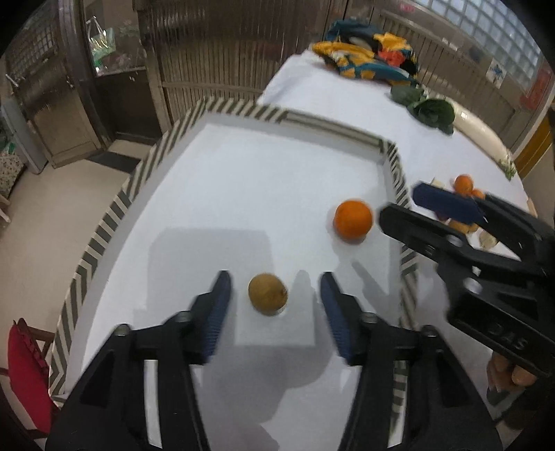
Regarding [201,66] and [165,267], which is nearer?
[165,267]

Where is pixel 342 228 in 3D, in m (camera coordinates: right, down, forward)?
(0.051, 0.001, 0.157)

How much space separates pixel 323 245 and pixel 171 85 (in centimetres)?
103.4

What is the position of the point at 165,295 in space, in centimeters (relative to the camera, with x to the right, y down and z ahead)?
(-7.9, 4.9, 13.4)

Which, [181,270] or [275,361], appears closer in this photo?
[275,361]

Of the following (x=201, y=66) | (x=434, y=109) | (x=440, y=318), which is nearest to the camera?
(x=440, y=318)

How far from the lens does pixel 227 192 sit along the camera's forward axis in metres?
0.183

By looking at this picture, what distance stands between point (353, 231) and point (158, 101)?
1143mm

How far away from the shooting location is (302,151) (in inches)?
8.68

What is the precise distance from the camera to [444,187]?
230 millimetres

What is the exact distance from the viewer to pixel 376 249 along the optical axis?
0.169 metres

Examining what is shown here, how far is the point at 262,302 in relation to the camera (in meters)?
0.124

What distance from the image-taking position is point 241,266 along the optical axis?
0.152m

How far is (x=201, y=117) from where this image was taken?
0.704ft

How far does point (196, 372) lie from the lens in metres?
0.110

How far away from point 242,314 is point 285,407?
7.4 centimetres

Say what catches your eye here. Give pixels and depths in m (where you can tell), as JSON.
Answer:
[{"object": "brown kiwi", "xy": [268, 294], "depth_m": 0.124}, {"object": "red chair", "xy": [26, 371]}, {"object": "orange", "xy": [353, 219], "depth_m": 0.152}, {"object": "striped-rim tray", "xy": [114, 212], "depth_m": 0.130}]

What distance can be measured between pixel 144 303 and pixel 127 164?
1.529m
